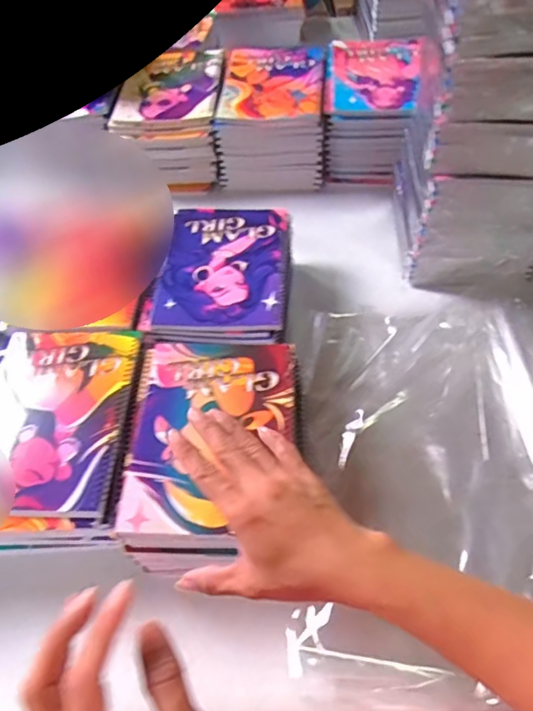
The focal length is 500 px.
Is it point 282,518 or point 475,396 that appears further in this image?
point 475,396

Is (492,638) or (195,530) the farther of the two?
(195,530)

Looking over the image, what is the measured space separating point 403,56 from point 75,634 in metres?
0.83

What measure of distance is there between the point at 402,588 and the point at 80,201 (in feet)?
2.17

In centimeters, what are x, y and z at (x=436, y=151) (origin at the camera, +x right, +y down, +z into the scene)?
(17.0, -20.4, 50.1)

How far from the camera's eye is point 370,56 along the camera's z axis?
29.93 inches

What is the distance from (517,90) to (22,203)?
619 mm

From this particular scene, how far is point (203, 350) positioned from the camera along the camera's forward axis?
526 millimetres

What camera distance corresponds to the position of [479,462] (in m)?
0.51

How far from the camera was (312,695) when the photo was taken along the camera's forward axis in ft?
1.34

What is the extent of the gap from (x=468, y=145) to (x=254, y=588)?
439 millimetres

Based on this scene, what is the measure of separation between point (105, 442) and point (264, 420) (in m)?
0.15

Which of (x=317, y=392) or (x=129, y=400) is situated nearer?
(x=129, y=400)

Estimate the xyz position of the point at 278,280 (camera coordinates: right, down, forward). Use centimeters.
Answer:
(1.3, -8.5, 57.3)

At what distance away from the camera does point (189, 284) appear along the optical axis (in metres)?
0.58

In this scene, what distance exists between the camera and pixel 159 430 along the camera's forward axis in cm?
47.4

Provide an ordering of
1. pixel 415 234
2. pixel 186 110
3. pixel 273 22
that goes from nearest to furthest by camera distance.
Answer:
pixel 415 234 < pixel 186 110 < pixel 273 22

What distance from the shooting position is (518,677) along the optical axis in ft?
0.91

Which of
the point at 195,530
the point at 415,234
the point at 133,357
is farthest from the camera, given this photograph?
the point at 415,234

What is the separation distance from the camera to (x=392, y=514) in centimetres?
49.2

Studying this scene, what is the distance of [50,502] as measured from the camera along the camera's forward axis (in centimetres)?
44.3

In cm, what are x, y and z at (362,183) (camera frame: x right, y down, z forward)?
(14.5, -25.8, 75.5)

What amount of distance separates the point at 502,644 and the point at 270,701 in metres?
0.21
